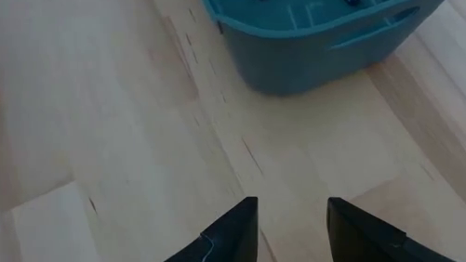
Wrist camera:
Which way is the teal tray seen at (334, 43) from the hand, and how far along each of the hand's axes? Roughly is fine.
Right 24 millimetres, up 55 millimetres and forward 59 millimetres

